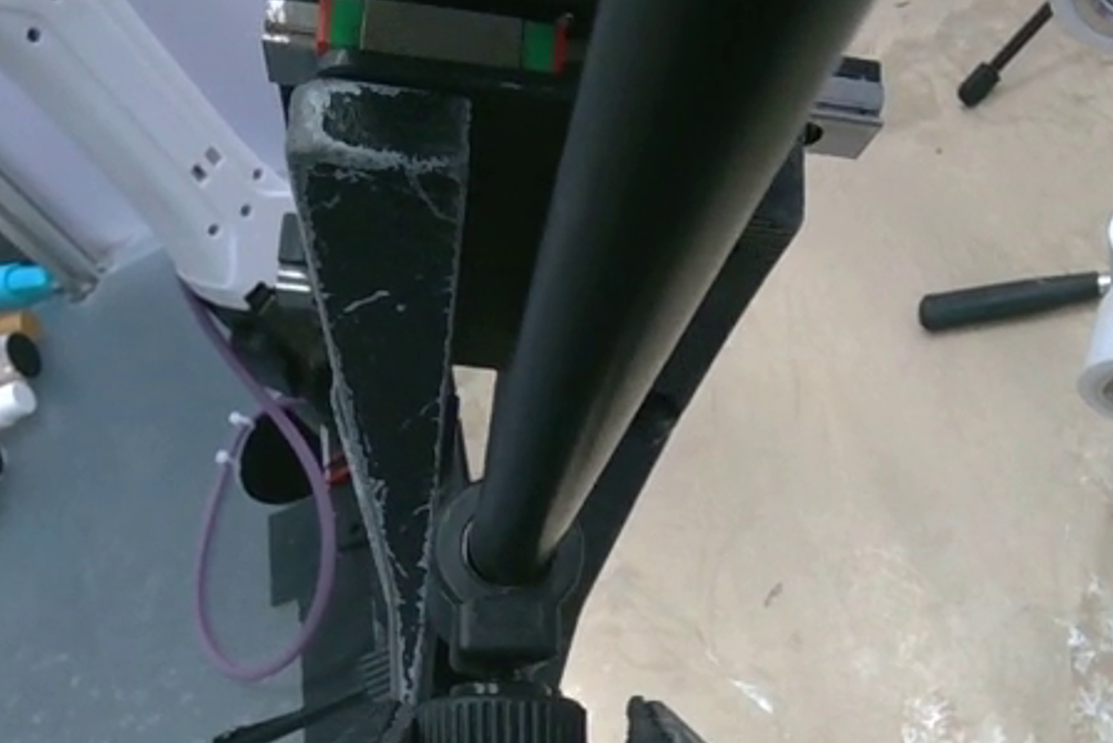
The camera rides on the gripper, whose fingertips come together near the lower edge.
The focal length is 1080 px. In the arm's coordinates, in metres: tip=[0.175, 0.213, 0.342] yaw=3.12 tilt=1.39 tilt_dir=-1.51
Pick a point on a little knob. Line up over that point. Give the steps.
Little knob: at (495, 734)
Going straight down, the gripper lands at: (520, 725)
Gap right in the picture ≈ 0.003 m
Gap up in the picture ≈ -0.008 m
Picture right, in the arm's axes = (cos(yaw), sin(yaw)) = (cos(3.12), sin(3.12)) = (-1.000, 0.022)
Picture up, in the arm's axes = (-sin(yaw), cos(yaw)) = (-0.022, -1.000)
Move = gap right * picture right + gap up * picture up = 0.003 * (-1.000, 0.022) + (-0.008) * (-0.022, -1.000) = (-0.003, 0.008) m
Target = tip + move = (0.175, 0.213) + (-0.003, 0.008) = (0.172, 0.221) m
Length of the move = sqrt((-0.003)^2 + 0.008^2) = 0.009 m
Lined up to begin with (within 0.02 m)? 0.009 < 0.02, so yes
